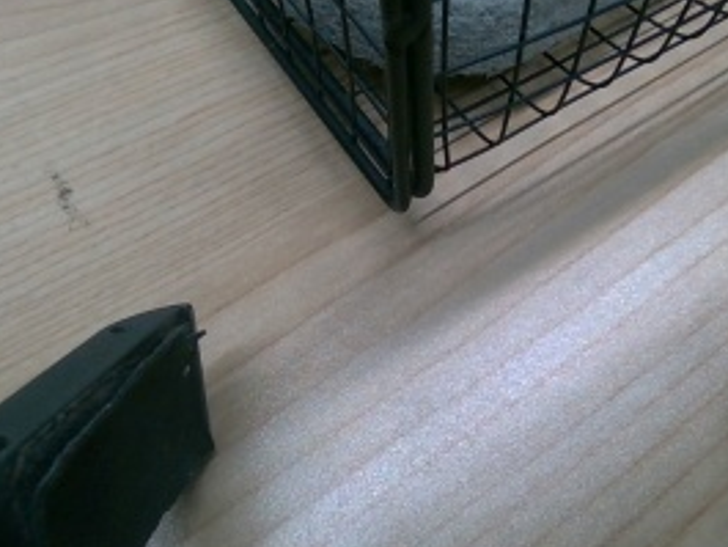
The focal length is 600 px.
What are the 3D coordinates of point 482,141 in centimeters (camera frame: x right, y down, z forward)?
(2.5, -2.8, 12.3)

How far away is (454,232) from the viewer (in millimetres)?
113

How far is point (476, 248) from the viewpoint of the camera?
0.111m

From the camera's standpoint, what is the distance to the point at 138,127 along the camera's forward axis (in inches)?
5.28

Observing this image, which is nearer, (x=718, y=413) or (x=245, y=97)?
(x=718, y=413)

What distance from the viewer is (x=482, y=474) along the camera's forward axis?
91mm

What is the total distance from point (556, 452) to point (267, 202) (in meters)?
0.072

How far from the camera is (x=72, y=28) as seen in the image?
15.2cm

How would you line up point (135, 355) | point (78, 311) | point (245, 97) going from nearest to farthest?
1. point (135, 355)
2. point (78, 311)
3. point (245, 97)

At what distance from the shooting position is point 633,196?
0.371 ft

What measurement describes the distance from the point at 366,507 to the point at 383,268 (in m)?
0.042

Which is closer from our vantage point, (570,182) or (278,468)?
(278,468)

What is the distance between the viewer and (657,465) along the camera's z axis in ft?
0.291

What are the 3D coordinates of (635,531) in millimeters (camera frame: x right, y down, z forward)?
(41, 39, 85)

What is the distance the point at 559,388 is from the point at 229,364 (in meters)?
0.056

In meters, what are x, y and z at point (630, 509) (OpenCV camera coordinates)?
(0.041, 0.036, 0.086)

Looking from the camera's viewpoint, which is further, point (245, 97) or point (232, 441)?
point (245, 97)

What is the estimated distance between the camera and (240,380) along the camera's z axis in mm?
104

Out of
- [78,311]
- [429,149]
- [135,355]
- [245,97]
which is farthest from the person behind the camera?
[245,97]

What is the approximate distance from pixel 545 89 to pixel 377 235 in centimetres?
4.7

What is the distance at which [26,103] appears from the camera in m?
0.141

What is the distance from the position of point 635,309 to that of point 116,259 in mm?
97

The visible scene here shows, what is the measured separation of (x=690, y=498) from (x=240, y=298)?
0.083 meters
